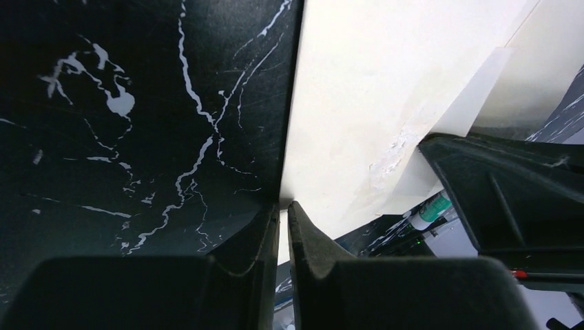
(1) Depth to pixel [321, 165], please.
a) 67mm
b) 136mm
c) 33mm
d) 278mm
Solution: b
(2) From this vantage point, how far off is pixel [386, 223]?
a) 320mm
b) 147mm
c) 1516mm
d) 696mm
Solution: a
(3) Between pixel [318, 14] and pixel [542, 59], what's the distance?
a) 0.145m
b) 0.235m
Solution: a
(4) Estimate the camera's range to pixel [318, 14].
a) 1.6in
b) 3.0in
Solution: b
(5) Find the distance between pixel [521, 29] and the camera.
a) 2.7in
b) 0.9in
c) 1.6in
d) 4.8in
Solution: d
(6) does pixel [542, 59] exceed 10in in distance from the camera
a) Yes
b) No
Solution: b
